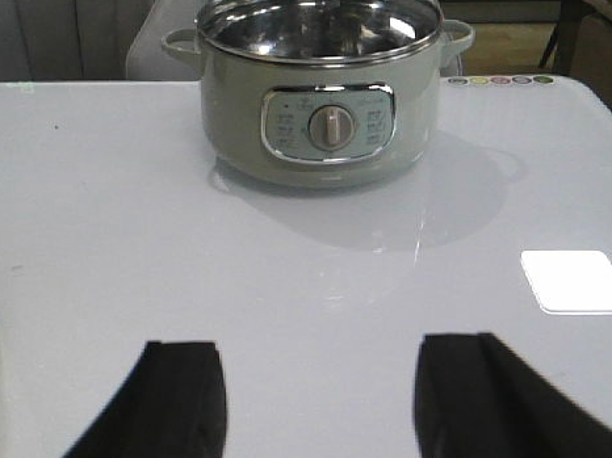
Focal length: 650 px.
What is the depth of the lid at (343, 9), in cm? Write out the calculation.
Real size ≈ 23.3 cm
Edges: (202, 9), (437, 9)
Size in the image = 437 - 202 = 235 px
Distance = focal length * real size / size in the image = 650 * 23.3 / 235 = 64.4 cm
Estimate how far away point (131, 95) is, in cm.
83.0
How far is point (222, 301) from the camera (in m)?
0.500
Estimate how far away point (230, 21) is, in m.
0.618
